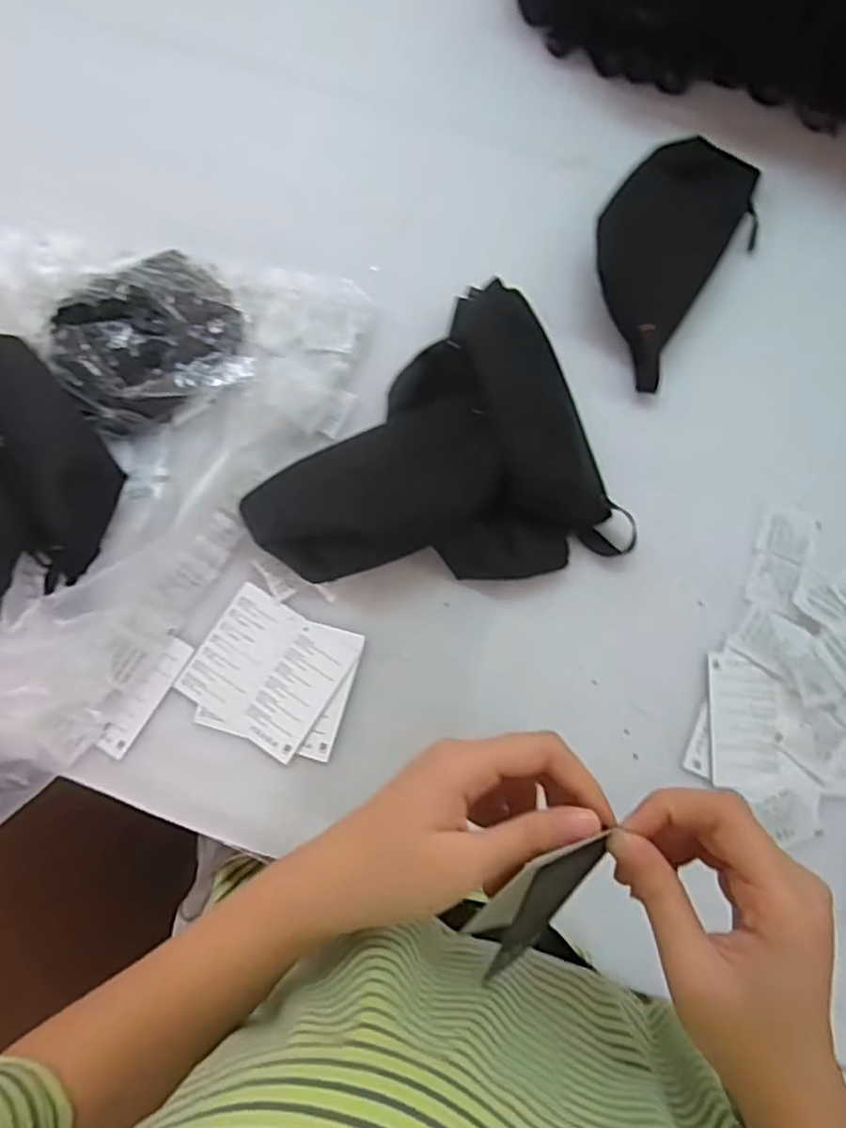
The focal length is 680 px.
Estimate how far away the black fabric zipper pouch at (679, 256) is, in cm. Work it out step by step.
Edge pixels: (756, 167), (629, 354)
Actual span ≈ 17.5 cm
Span in the image = √((756 - 629)² + (354 - 167)²) = 226 px
Depth = focal length × actual span / span in the image = 680 × 17.5 / 226 = 52.7 cm
